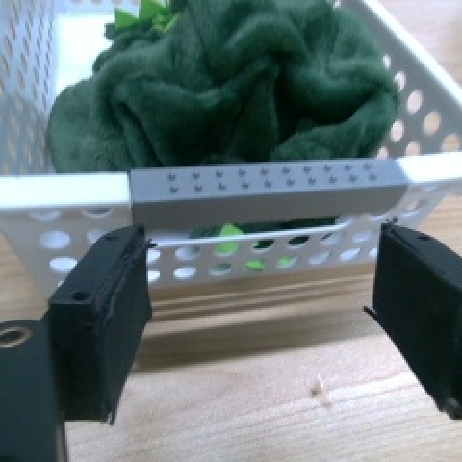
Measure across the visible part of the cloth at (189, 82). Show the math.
Real size ≈ 14.6 cm
Edge pixels: (63, 90), (386, 72)
Apparent size = sqrt((386 - 63)^2 + (90 - 72)^2) = 324 px
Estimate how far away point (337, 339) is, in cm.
17.0
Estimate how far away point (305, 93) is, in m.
0.161
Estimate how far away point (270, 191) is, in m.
0.114
